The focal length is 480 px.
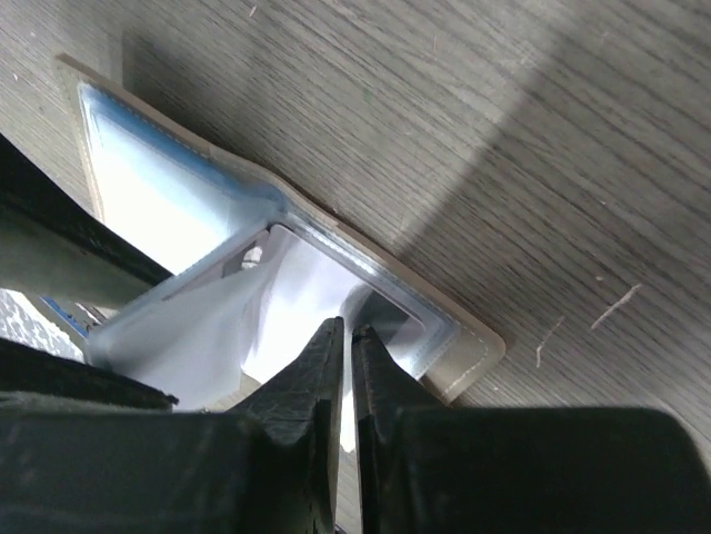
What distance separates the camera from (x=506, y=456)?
3.2cm

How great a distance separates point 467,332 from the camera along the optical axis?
133mm

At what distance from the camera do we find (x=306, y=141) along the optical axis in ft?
0.413

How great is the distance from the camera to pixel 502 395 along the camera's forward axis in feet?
0.462

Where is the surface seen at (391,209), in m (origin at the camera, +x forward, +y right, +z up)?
(0.123, 0.009, 0.015)

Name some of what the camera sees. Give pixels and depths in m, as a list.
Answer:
- white credit card [294,304]: 0.164 m

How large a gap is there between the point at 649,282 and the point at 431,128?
54mm

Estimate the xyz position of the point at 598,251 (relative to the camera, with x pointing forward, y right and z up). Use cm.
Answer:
(9.8, 5.0, 0.3)

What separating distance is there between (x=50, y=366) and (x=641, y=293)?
0.410 feet

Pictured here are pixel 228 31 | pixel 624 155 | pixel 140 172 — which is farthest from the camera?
pixel 140 172

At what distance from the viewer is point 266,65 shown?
11.8cm

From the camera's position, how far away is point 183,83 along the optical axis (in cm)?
14.0

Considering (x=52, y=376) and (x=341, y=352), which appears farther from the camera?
(x=341, y=352)

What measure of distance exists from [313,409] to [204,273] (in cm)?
6.3

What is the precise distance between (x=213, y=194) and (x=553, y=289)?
0.105 m

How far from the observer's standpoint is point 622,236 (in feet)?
0.305

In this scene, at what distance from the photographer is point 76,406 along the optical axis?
10.8cm

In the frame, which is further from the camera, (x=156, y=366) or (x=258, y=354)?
(x=258, y=354)
